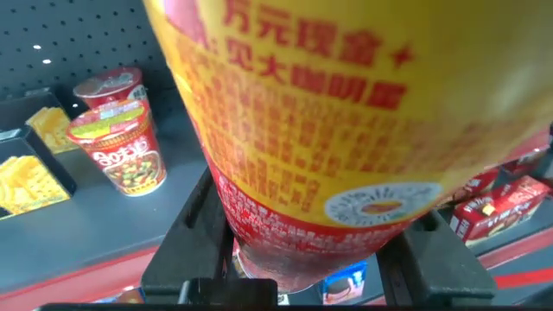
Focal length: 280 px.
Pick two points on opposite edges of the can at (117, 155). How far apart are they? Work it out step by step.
Actual size ≈ 12.3 cm
Edges: (103, 104), (128, 195)
Size in pixels = √((128 − 103)² + (195 − 104)²) = 94 px
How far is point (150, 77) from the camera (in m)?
0.509
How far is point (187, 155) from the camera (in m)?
0.440
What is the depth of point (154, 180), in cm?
38.2
